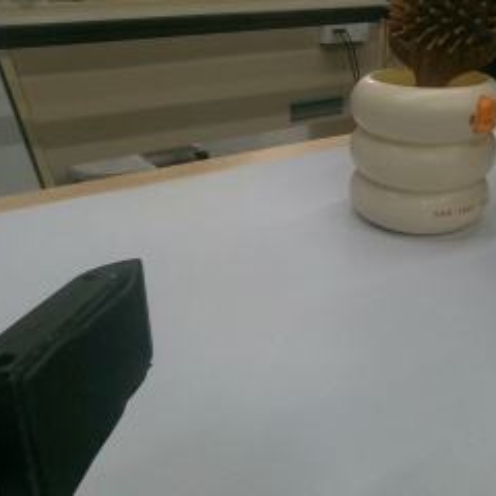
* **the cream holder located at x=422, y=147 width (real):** 4 inches.
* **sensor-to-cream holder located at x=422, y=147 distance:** 11 inches.
